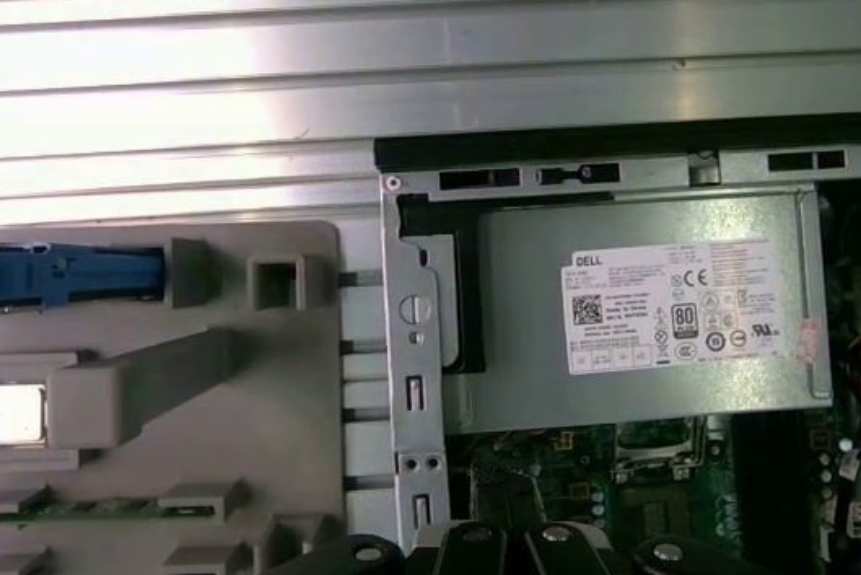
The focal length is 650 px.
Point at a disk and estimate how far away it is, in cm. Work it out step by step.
Location: (77, 279)
Edges: (69, 245), (69, 302)
Apparent size = 302 - 245 = 57 px
True size ~ 2.3 cm
Distance from the camera = focal length * true size / apparent size = 650 * 2.3 / 57 = 26.2 cm
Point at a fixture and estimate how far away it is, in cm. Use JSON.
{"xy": [142, 377], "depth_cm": 25.3}
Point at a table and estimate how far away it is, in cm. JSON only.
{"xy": [435, 0], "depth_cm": 38.5}
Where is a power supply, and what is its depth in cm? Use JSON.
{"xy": [645, 328], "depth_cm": 22.3}
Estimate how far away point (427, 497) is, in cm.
20.5
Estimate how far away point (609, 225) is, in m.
0.22
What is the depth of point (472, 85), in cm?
38.4
